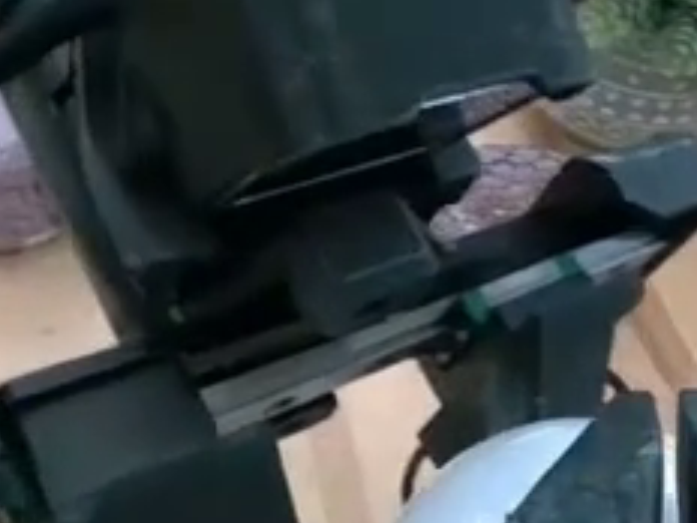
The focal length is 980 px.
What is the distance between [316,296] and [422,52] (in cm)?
4.6

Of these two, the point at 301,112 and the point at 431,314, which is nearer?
the point at 301,112

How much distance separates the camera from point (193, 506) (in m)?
0.14

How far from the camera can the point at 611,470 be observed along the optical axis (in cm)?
8.3

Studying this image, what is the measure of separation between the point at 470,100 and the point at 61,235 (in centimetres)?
22.7

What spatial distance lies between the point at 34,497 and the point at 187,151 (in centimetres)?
4.8

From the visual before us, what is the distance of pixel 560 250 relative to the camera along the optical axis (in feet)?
0.60

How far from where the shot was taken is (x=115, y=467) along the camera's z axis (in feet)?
0.46

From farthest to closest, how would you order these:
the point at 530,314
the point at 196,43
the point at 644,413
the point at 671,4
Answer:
the point at 671,4 → the point at 530,314 → the point at 196,43 → the point at 644,413

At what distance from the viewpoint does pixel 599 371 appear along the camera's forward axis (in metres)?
0.18

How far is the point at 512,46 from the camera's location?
0.12 meters

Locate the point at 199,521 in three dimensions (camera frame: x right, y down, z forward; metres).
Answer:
(-0.019, 0.035, 0.143)

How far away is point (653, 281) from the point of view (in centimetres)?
32.9

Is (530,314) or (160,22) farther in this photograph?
(530,314)

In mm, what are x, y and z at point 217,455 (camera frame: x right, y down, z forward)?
(-17, 27, 145)

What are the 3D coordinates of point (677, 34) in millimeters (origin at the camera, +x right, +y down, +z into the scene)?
(102, -72, 300)

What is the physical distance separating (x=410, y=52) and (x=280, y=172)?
0.88 inches

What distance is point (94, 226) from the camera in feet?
0.50

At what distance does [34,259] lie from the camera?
31.7 cm

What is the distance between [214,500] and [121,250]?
3.7 cm

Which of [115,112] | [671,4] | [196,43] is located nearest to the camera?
[196,43]

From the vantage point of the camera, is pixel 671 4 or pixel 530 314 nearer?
pixel 530 314
